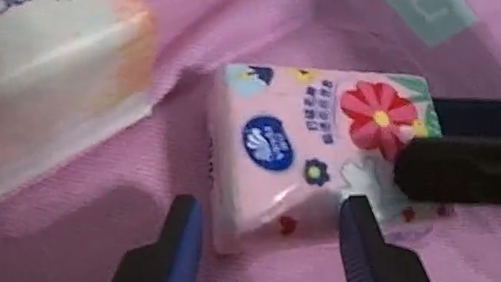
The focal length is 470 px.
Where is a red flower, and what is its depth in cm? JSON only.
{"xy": [375, 111], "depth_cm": 14.4}
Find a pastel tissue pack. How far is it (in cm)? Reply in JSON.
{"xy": [299, 139], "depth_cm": 13.2}
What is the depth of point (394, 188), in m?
0.133
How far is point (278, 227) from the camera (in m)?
0.121
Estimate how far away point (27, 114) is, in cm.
10.0
